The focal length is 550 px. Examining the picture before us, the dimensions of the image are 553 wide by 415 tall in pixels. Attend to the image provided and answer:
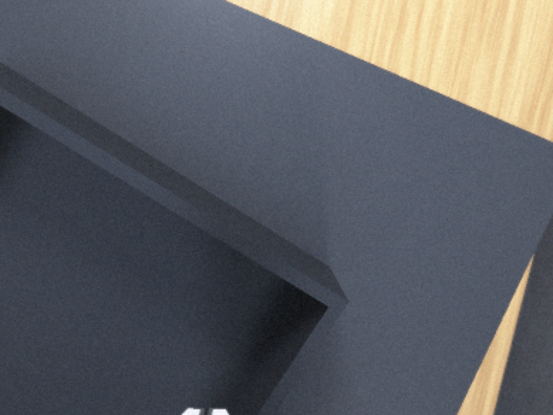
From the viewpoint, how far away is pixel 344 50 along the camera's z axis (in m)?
0.316

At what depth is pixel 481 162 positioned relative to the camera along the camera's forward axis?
325mm

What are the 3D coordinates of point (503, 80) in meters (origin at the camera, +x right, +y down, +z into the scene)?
(0.131, -0.073, 0.321)

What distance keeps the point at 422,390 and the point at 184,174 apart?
0.645 ft

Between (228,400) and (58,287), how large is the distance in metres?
0.121

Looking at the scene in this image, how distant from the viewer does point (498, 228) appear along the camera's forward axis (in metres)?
0.330

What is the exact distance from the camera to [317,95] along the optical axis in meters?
0.318

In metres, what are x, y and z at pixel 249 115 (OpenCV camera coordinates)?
(-0.016, -0.053, 0.318)

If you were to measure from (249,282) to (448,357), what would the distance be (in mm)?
131

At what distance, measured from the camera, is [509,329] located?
1.111 feet

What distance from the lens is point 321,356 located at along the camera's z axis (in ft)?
1.104

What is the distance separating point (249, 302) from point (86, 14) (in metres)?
0.187

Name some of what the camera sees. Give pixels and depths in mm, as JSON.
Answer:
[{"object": "bin", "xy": [39, 280], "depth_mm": 323}]

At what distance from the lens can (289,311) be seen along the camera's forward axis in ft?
1.066

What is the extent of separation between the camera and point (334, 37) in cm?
31.5
